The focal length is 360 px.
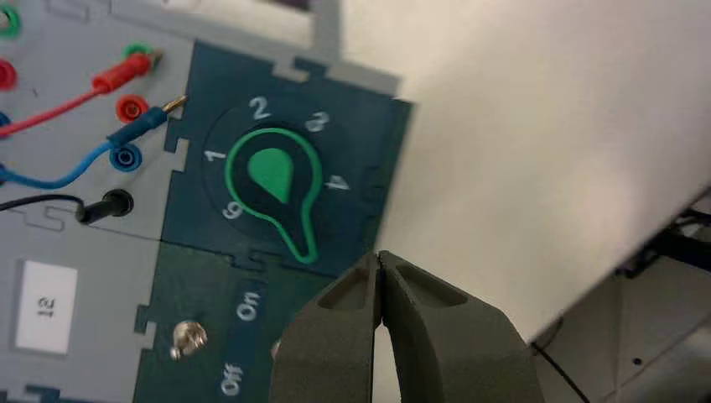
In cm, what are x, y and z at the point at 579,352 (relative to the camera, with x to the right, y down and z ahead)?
(29.3, 19.4, 46.7)

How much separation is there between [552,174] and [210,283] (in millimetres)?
268

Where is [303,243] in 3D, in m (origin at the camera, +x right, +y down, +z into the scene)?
(-0.024, 0.019, 0.174)

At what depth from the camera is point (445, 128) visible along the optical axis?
27.9cm

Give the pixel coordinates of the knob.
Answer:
[272, 176]

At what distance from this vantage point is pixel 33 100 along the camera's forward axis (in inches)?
6.50

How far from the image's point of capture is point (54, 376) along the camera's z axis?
194 mm

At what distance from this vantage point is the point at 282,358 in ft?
0.231

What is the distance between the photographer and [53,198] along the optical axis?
0.175 metres

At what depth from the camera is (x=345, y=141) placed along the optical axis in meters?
0.185

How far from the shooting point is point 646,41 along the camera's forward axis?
28.3 cm

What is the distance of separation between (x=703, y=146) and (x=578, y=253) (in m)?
0.138

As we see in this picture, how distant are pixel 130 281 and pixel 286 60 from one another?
0.138m

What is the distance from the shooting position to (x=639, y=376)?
444 mm

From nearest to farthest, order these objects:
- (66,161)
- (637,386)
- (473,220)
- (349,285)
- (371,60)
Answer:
(349,285), (66,161), (371,60), (473,220), (637,386)

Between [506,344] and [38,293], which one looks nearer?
[506,344]

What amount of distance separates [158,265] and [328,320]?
142mm

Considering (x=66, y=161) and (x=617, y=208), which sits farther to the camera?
(x=617, y=208)
